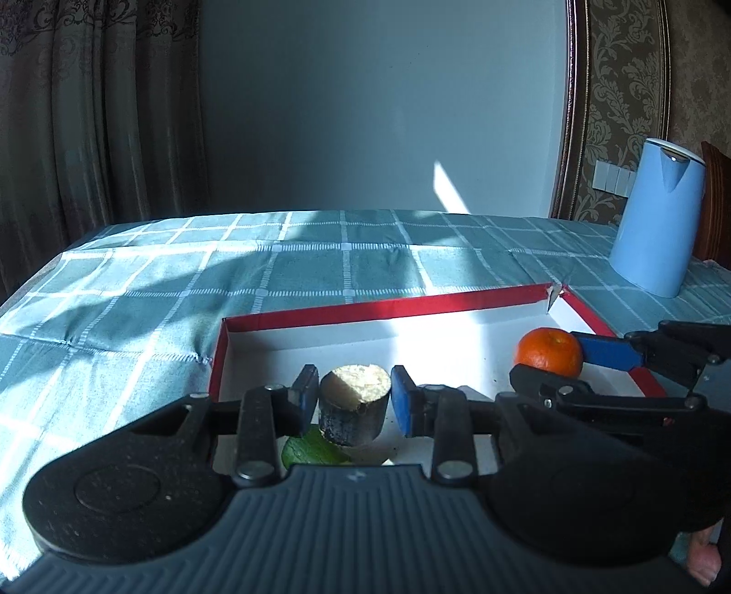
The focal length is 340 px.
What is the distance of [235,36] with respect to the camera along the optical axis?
88.5 cm

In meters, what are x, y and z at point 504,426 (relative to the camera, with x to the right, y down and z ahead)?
(0.038, 0.036, 0.077)

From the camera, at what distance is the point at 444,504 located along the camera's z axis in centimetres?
5.0

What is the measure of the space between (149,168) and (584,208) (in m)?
1.39

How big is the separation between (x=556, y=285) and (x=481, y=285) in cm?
9.0

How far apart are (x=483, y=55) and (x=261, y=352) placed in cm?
102.9

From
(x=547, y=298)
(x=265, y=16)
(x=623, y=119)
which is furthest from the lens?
(x=265, y=16)

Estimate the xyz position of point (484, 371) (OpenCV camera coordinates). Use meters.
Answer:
(0.101, 0.065, 0.250)

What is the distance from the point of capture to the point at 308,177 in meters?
1.11

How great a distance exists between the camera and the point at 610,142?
73.5cm

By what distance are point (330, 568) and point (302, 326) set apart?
231 millimetres

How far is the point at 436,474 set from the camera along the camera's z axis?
0.06m

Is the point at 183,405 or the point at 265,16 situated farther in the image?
the point at 265,16

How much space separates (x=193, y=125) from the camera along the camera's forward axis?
3.399ft

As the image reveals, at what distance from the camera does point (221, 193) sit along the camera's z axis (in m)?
1.19

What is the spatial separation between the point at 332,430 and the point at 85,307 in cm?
34.1

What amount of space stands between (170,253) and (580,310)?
49.8 cm

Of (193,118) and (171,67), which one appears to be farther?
(193,118)

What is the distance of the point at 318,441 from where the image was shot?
164mm

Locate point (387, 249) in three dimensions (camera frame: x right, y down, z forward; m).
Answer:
(0.041, -0.051, 0.438)

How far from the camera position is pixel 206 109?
40.62 inches

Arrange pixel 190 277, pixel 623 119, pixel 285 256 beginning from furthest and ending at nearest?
1. pixel 623 119
2. pixel 285 256
3. pixel 190 277

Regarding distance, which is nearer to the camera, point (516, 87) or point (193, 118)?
point (516, 87)
